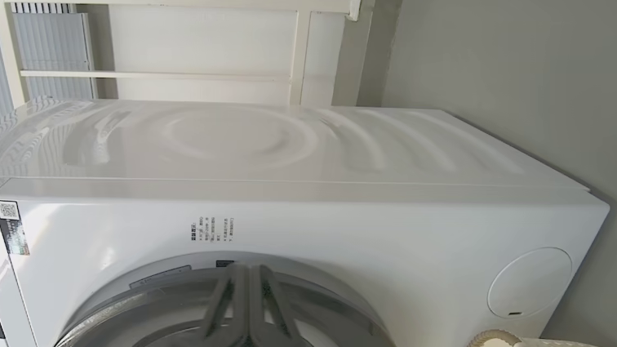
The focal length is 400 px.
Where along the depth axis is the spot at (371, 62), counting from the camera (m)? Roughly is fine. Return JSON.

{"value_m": 1.08}

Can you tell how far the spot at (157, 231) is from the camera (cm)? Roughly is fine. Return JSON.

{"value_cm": 37}

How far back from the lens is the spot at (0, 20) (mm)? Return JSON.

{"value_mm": 818}

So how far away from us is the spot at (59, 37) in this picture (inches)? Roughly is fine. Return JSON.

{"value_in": 38}

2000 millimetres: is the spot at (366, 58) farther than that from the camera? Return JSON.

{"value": false}

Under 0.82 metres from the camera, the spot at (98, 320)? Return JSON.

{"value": true}

